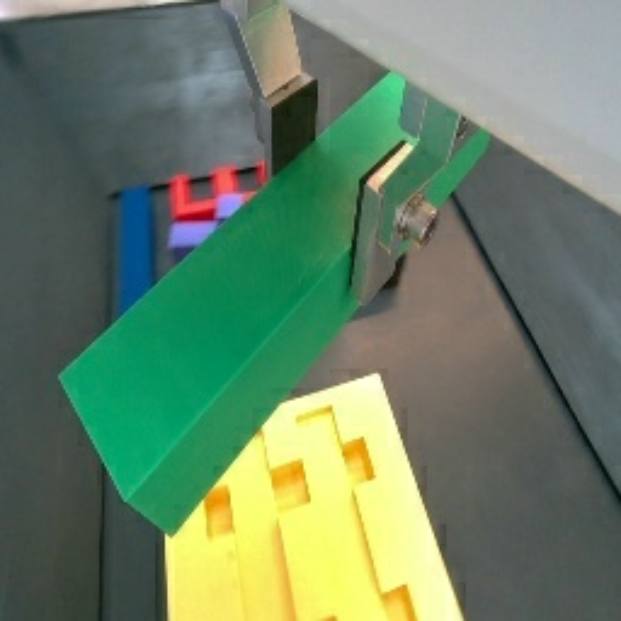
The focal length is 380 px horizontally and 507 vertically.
1. Camera distance of the board at 316,522 in mm?
338
2. Camera distance of the surface at 282,212 in mm?
146
3. Camera distance of the surface at 357,175 in mm?
156
